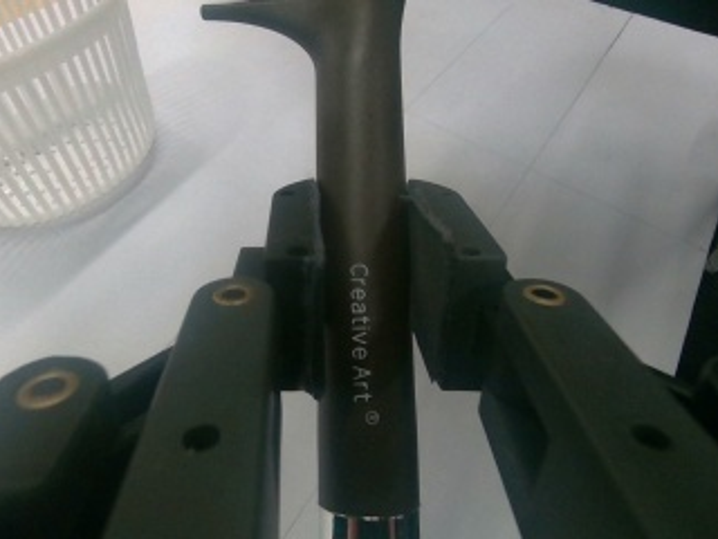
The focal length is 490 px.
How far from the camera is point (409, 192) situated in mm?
99

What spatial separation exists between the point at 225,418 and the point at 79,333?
20.1 cm

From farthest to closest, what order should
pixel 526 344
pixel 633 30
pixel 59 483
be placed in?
pixel 633 30
pixel 526 344
pixel 59 483

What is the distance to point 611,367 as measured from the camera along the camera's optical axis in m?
0.066

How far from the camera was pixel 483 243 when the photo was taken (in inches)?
3.43

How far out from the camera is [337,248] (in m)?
0.096

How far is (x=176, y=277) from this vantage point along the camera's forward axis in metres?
0.243

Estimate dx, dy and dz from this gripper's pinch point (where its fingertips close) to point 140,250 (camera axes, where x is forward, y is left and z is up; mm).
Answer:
(142, 114, 5)

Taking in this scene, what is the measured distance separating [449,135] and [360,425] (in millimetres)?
269

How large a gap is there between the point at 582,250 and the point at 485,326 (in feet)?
0.721

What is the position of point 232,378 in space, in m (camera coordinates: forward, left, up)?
(0.062, 0.016, -0.014)

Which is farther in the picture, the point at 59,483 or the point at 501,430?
the point at 501,430

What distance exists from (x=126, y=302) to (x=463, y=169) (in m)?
0.209

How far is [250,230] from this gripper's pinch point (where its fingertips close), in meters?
0.168

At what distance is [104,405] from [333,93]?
6.7 cm

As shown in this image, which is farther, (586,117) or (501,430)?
(586,117)

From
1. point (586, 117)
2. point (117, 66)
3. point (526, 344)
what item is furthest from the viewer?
point (586, 117)

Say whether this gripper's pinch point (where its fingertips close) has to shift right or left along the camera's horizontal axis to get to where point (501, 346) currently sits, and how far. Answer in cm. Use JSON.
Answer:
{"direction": "right", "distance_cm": 2.5}

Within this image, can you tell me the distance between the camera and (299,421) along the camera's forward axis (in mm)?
207

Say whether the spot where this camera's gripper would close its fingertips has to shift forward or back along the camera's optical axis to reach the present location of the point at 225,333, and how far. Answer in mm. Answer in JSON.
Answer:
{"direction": "back", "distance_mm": 38}

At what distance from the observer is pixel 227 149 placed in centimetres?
30.0

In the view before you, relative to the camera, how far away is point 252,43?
1.211ft

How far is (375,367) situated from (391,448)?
15mm

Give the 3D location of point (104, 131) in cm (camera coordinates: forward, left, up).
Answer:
(24.0, 13.0, 7.0)

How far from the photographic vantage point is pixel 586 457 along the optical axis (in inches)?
2.18

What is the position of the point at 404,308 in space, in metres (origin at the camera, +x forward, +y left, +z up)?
(0.099, -0.009, -0.008)
